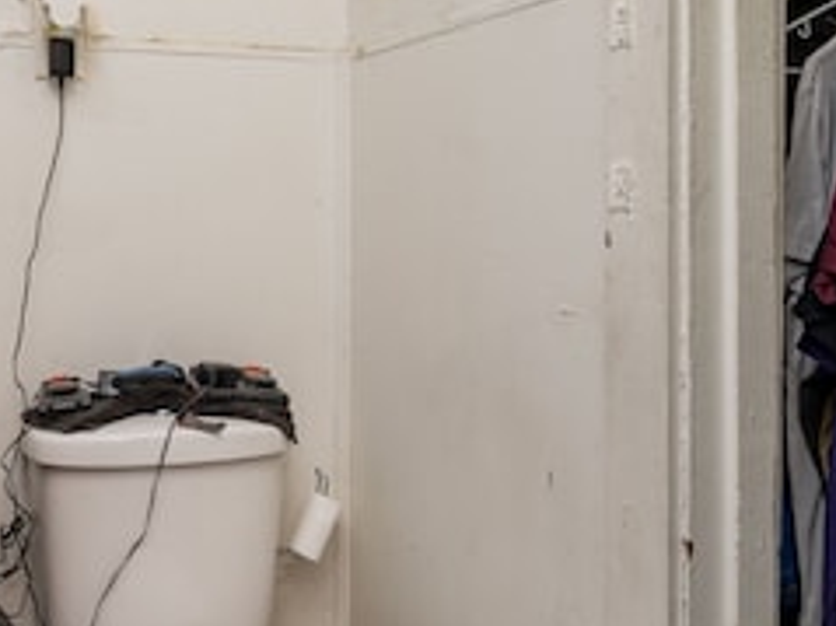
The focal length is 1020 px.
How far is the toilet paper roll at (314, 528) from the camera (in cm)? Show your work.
Opposite edges: (330, 495), (301, 560)
Real span ~ 11.4 cm
Span in the image = sqrt((330 - 301)**2 + (560 - 495)**2) = 71 px
Distance = focal length * real span / span in the image = 1020 * 11.4 / 71 = 163.8 cm
